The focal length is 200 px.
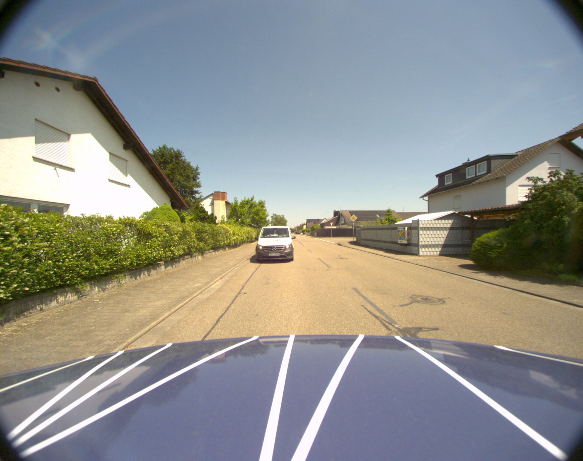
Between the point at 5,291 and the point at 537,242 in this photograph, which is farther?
the point at 537,242

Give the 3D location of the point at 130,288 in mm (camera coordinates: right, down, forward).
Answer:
(-4655, 1596, 5889)

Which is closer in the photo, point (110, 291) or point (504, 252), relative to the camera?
point (110, 291)

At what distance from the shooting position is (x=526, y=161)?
1615 centimetres

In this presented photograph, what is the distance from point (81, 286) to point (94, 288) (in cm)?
23

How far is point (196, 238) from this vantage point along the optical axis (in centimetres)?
1080

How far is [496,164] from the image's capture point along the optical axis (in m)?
18.1

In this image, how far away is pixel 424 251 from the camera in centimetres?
1169

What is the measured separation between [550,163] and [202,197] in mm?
40316

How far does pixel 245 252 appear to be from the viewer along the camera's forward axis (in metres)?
16.2

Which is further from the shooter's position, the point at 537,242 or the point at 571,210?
the point at 537,242

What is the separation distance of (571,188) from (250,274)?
10295 mm

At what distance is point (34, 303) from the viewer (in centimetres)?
367

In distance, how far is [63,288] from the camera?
4109 millimetres

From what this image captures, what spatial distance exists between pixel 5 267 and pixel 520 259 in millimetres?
12159

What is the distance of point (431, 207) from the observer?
25151 millimetres

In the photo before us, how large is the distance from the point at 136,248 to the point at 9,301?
3.28m

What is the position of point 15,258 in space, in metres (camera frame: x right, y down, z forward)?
(-4.40, 0.40, 3.25)

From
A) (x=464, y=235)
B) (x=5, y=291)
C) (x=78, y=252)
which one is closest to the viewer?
(x=5, y=291)

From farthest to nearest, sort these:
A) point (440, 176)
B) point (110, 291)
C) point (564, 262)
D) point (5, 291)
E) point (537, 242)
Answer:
point (440, 176) > point (564, 262) > point (537, 242) > point (110, 291) > point (5, 291)

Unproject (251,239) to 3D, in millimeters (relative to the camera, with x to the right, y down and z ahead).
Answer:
(-5113, 847, 25137)

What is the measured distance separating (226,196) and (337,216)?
38049 mm

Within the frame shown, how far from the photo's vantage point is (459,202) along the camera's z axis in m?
21.1
